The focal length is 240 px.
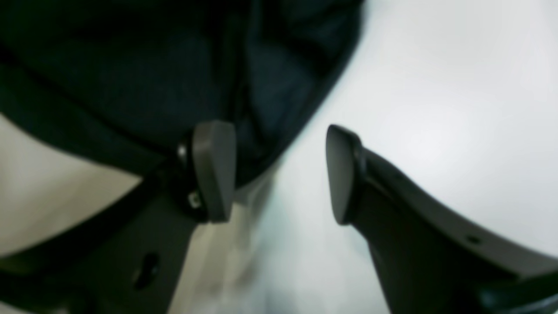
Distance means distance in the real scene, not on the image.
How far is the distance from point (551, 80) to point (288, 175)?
19.2cm

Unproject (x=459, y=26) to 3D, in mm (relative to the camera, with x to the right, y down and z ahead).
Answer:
(116, -85, 153)

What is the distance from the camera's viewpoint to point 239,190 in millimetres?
140

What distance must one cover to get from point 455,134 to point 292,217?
0.117 metres

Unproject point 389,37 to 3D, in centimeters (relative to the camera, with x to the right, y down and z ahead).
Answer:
(6.9, -7.5, 14.9)

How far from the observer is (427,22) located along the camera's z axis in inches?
5.95

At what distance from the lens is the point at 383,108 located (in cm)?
14.8

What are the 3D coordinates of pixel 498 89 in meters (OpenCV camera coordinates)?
(0.143, -0.044, 0.155)

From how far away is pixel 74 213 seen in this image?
0.426 feet

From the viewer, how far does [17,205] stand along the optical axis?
5.02 inches

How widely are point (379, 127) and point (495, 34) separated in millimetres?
102

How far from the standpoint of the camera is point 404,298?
2.63 inches

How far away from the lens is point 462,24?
153mm

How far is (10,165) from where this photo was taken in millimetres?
127

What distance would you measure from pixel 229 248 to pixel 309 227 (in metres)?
0.049

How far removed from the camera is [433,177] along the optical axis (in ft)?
0.494

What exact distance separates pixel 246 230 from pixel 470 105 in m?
0.162

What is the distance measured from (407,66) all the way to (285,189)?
108 mm
